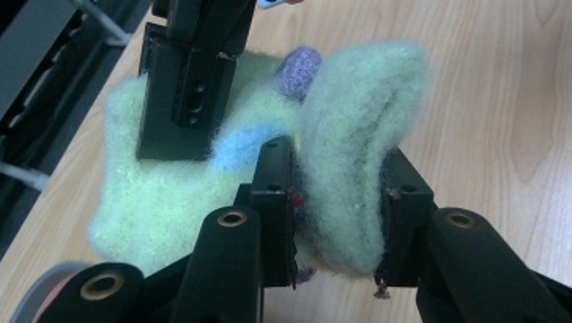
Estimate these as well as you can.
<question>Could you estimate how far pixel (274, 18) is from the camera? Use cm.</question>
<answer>37.2</answer>
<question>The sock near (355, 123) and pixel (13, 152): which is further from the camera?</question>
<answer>pixel (13, 152)</answer>
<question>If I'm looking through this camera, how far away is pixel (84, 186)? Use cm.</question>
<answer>38.7</answer>
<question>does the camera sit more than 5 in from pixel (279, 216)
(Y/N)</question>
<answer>N</answer>
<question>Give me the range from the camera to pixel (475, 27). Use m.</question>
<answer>0.269</answer>
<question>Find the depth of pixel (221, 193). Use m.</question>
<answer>0.094</answer>
